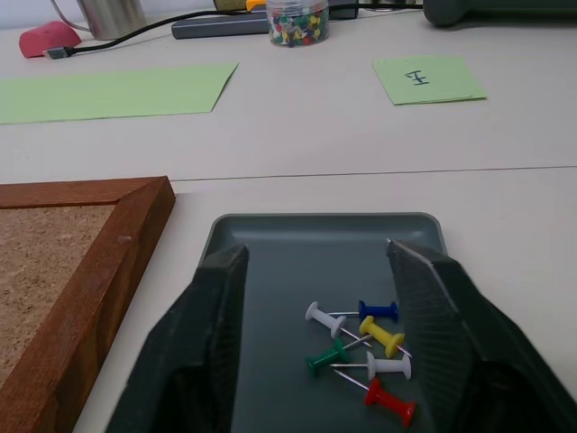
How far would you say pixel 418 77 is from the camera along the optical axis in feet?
0.928

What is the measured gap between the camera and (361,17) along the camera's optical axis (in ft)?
1.388

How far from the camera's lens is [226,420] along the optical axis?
0.069m

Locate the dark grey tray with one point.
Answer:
(271,236)

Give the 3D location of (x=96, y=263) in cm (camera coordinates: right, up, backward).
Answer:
(-7.5, -1.9, -14.2)

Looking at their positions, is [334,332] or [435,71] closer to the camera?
[334,332]

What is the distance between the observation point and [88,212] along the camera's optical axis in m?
0.172

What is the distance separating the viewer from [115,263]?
0.456 feet

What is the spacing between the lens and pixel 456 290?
0.223 ft

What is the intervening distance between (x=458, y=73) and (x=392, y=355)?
0.829 feet

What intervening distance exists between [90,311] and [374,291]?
0.105 m

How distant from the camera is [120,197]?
0.174 meters

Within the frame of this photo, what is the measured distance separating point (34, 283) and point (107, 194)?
53 mm

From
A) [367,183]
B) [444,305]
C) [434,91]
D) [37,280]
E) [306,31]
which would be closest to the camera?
[444,305]

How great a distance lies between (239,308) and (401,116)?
0.205m

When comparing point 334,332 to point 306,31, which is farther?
point 306,31

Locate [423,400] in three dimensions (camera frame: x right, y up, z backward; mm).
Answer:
(42, -55, -104)

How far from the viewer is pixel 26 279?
0.476 feet
